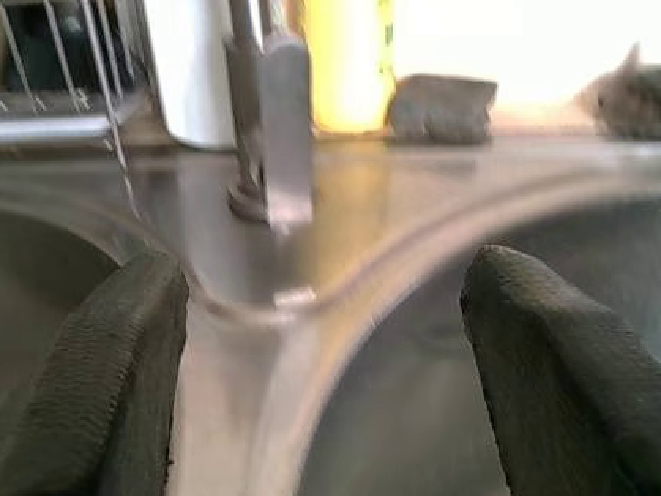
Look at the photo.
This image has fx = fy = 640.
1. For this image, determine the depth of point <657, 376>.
Roughly 6.8 cm
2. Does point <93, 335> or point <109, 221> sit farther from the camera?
Point <109, 221>
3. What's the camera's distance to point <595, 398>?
Roughly 6.6 cm
